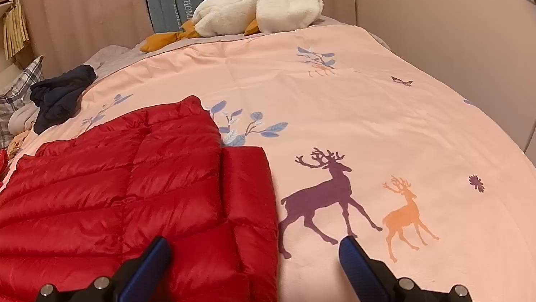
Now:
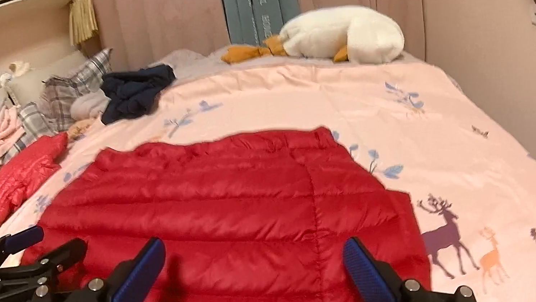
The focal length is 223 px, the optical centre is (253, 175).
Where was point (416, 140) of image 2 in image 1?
[313, 96]
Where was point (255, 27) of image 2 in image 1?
[177, 12]
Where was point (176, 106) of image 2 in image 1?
[96, 104]
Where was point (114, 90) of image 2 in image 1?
[41, 98]
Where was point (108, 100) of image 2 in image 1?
[38, 109]
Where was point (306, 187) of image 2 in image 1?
[127, 158]
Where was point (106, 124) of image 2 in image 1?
[38, 133]
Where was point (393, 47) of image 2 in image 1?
[308, 12]
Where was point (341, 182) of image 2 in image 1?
[164, 148]
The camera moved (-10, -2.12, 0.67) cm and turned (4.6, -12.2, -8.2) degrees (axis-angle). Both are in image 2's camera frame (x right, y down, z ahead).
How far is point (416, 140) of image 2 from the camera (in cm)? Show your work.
Same point in image 1: (313, 96)
Lens distortion: too large to triangulate
Depth by eye ~ 30.4 cm
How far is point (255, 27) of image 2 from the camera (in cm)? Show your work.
Same point in image 1: (177, 12)
Lens distortion: too large to triangulate
Depth by eye ~ 115.6 cm
